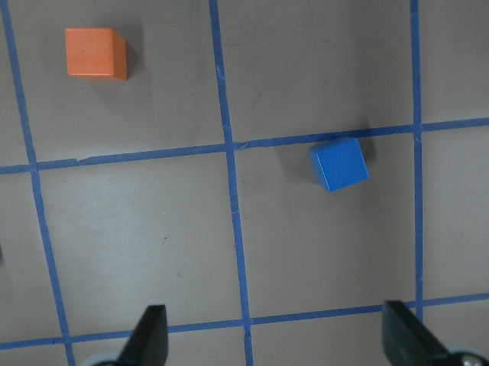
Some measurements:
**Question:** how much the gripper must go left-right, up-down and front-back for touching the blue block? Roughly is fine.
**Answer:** Move the gripper 91 millimetres right, 53 millimetres up and 246 millimetres forward.

